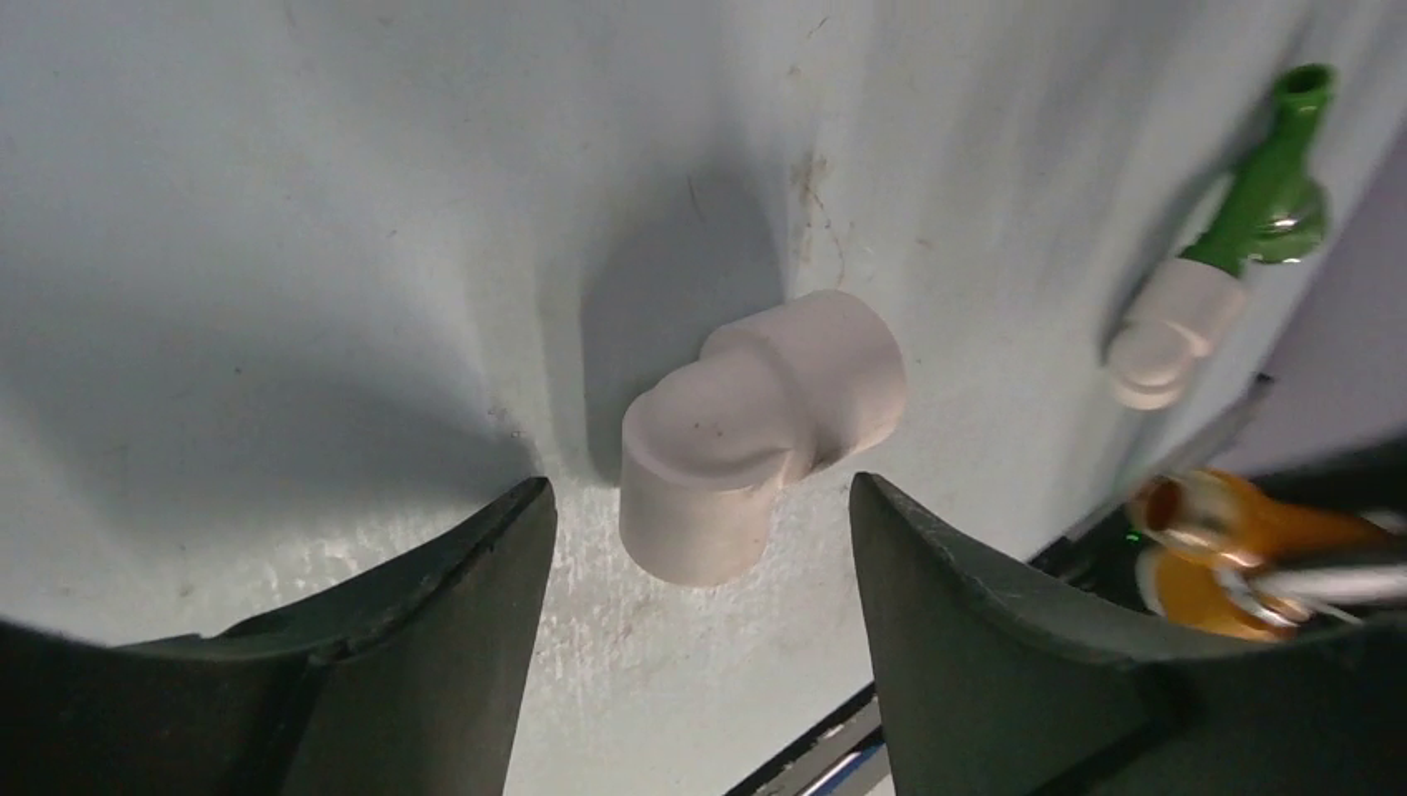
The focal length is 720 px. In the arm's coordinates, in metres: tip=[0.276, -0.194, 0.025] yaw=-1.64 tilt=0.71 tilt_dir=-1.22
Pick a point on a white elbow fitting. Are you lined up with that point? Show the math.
White elbow fitting: pixel (783, 402)
Going straight down, the gripper lands at: (696, 484)
Offset right in the picture ≈ 0.014 m
Offset up in the picture ≈ 0.021 m
Picture right, in the arm's axes = (cos(yaw), sin(yaw)) = (cos(-1.64), sin(-1.64)) = (-0.069, -0.998)
Picture up, in the arm's axes = (-sin(yaw), cos(yaw)) = (0.998, -0.069)
Move = offset right × picture right + offset up × picture up = 0.014 × (-0.069, -0.998) + 0.021 × (0.998, -0.069) = (0.020, -0.015) m
Target = tip + move = (0.276, -0.194) + (0.020, -0.015) = (0.296, -0.209) m
Distance to move = √(0.020² + (-0.015)²) = 0.025 m
Lined up (within 0.02 m)? 0.025 ≥ 0.02, so no
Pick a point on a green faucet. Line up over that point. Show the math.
Green faucet: pixel (1268, 228)
Going straight down, the gripper lands at: (696, 484)
Offset right in the picture ≈ 0.324 m
Offset up in the picture ≈ -0.021 m (measured in the arm's xy plane; from this camera angle, the point appears above the landing spot)
Picture right, in the arm's axes = (cos(yaw), sin(yaw)) = (cos(-1.64), sin(-1.64)) = (-0.069, -0.998)
Picture up, in the arm's axes = (-sin(yaw), cos(yaw)) = (0.998, -0.069)
Move = offset right × picture right + offset up × picture up = 0.324 × (-0.069, -0.998) + (-0.021) × (0.998, -0.069) = (-0.043, -0.322) m
Target = tip + move = (0.276, -0.194) + (-0.043, -0.322) = (0.233, -0.516) m
Distance to move = √((-0.043)² + (-0.322)²) = 0.325 m
Lined up to begin with (within 0.02 m)? 0.325 ≥ 0.02, so no
